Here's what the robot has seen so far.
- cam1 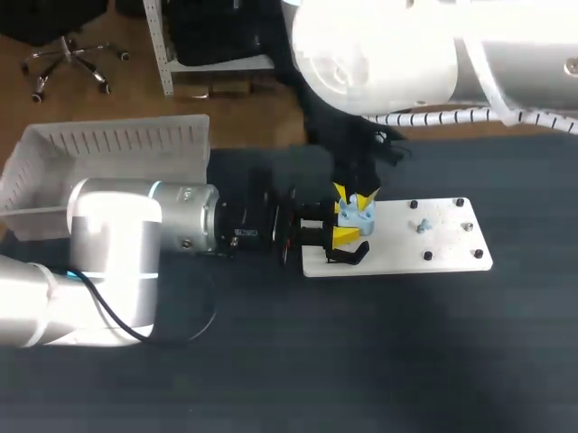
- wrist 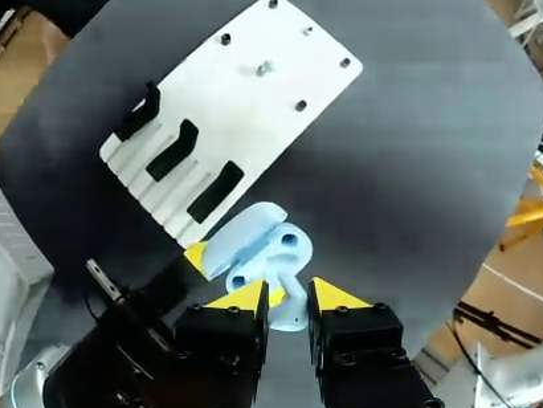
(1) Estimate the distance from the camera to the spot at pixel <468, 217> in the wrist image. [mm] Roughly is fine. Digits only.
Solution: 324
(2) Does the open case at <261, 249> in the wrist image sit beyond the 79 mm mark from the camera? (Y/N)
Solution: Y
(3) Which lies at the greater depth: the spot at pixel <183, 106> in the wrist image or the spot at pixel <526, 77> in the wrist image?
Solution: spot at pixel <526, 77> in the wrist image
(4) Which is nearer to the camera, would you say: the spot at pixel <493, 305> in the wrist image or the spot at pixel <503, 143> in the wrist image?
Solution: spot at pixel <503, 143> in the wrist image
